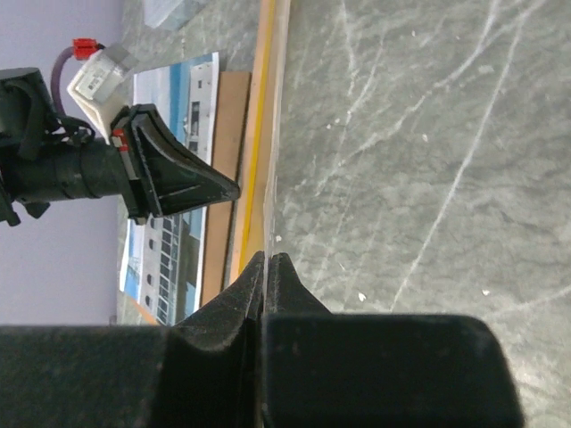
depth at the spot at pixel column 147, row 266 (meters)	0.647
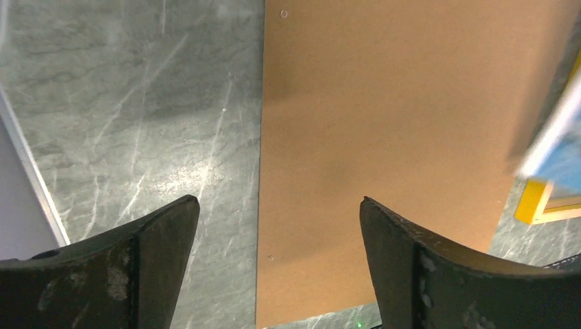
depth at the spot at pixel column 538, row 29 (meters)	0.273
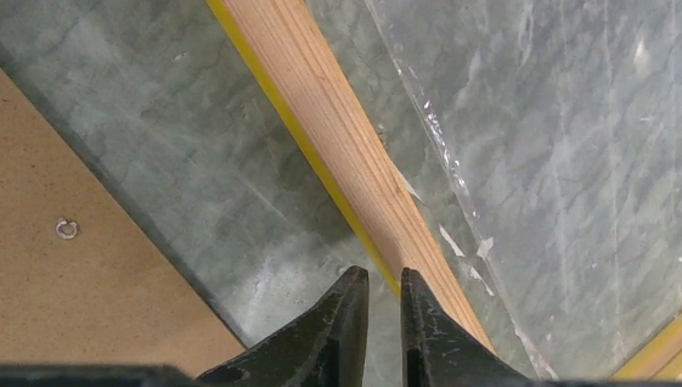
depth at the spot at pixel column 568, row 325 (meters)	0.217
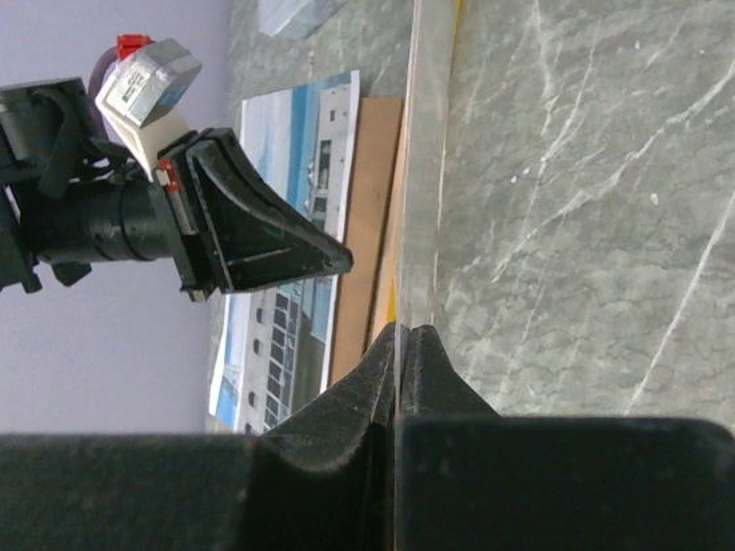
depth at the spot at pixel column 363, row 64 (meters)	0.488
